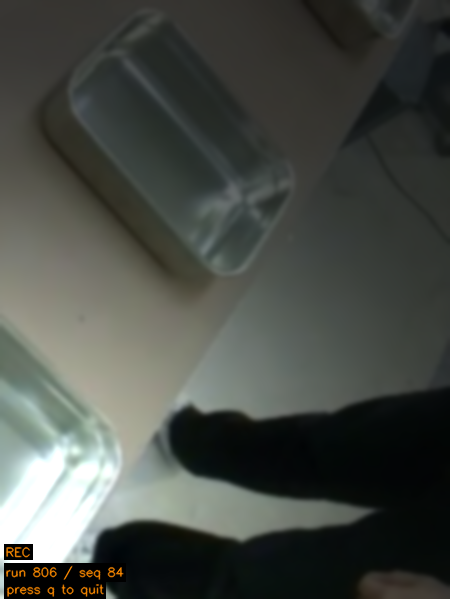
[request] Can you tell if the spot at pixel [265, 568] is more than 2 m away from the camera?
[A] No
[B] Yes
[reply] A
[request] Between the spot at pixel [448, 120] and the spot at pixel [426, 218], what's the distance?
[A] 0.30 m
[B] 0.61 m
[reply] A
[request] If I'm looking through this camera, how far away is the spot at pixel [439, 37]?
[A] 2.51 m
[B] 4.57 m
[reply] A
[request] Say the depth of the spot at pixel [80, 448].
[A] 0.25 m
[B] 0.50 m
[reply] B
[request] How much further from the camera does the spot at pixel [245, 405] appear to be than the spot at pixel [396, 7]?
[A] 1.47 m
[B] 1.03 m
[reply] B
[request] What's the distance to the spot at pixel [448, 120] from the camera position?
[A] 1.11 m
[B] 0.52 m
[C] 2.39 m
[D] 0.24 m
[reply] C
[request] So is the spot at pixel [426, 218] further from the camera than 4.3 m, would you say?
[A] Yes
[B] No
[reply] B
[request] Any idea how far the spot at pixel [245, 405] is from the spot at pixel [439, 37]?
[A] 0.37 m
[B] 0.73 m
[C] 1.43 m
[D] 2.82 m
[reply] C
